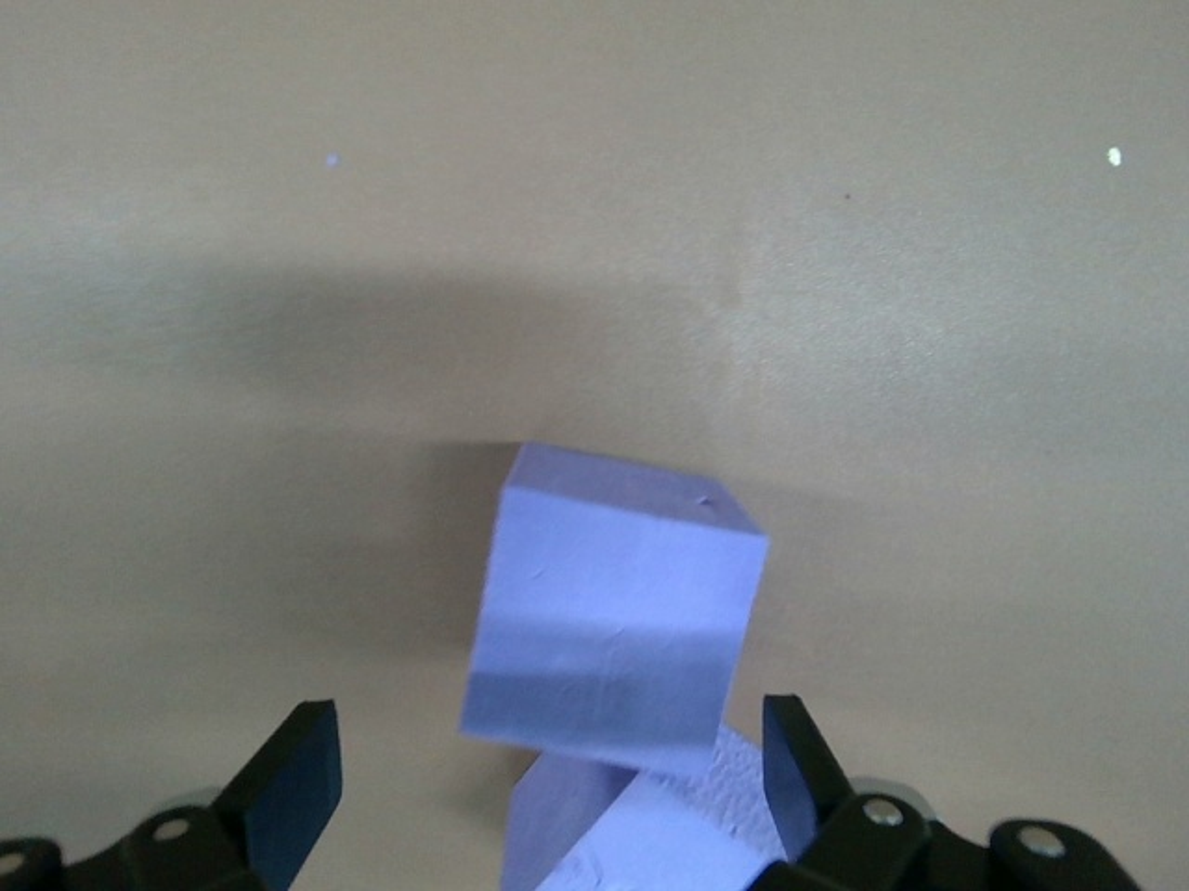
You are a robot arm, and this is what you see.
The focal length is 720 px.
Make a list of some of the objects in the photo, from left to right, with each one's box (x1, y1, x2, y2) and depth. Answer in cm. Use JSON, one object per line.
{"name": "blue foam block", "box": [461, 444, 767, 776], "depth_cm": 16.3}
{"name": "blue foam block", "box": [502, 728, 784, 891], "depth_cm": 18.1}

